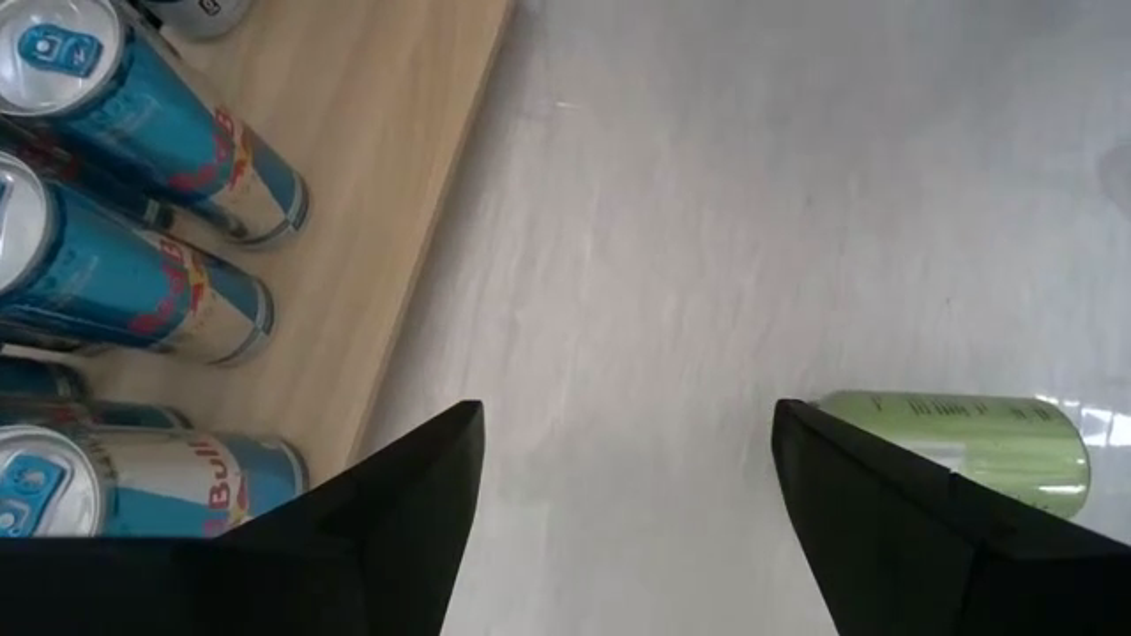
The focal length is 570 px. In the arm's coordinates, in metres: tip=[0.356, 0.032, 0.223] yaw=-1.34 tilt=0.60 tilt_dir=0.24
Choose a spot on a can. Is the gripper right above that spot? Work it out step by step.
Can: at (103, 281)
Spot straight below the gripper: (591, 454)
Gap right in the picture: about -0.169 m
Gap up in the picture: about 0.052 m
Picture right, in the arm's axes = (cos(yaw), sin(yaw)) = (cos(-1.34), sin(-1.34)) = (0.229, -0.973)
Picture up, in the arm's axes = (-sin(yaw), cos(yaw)) = (0.973, 0.229)
Move = gap right * picture right + gap up * picture up = -0.169 * (0.229, -0.973) + 0.052 * (0.973, 0.229) = (0.012, 0.176) m
Goal = tip + move = (0.356, 0.032) + (0.012, 0.176) = (0.368, 0.208) m
Distance to move = sqrt(0.012^2 + 0.176^2) = 0.176 m
Lined up (within 0.02 m)? 0.176 >= 0.02, so no
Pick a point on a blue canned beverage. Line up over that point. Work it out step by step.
Blue canned beverage: at (41, 378)
Spot straight below the gripper: (591, 454)
Gap right in the picture: about -0.267 m
Gap up in the picture: about 0.033 m
Picture right, in the arm's axes = (cos(yaw), sin(yaw)) = (cos(-1.34), sin(-1.34)) = (0.229, -0.973)
Picture up, in the arm's axes = (-sin(yaw), cos(yaw)) = (0.973, 0.229)
Move = gap right * picture right + gap up * picture up = -0.267 * (0.229, -0.973) + 0.033 * (0.973, 0.229) = (-0.029, 0.267) m
Goal = tip + move = (0.356, 0.032) + (-0.029, 0.267) = (0.327, 0.299) m
Distance to move = sqrt((-0.029)^2 + 0.267^2) = 0.269 m
Lined up before moving (within 0.02 m)? 0.269 >= 0.02, so no
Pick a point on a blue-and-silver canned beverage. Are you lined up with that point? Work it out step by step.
Blue-and-silver canned beverage: at (96, 80)
Spot straight below the gripper: (591, 454)
Gap right in the picture: about -0.162 m
Gap up in the picture: about 0.111 m
Picture right, in the arm's axes = (cos(yaw), sin(yaw)) = (cos(-1.34), sin(-1.34)) = (0.229, -0.973)
Picture up, in the arm's axes = (-sin(yaw), cos(yaw)) = (0.973, 0.229)
Move = gap right * picture right + gap up * picture up = -0.162 * (0.229, -0.973) + 0.111 * (0.973, 0.229) = (0.071, 0.183) m
Goal = tip + move = (0.356, 0.032) + (0.071, 0.183) = (0.427, 0.215) m
Distance to move = sqrt(0.071^2 + 0.183^2) = 0.196 m
Lined up (within 0.02 m)? 0.196 >= 0.02, so no
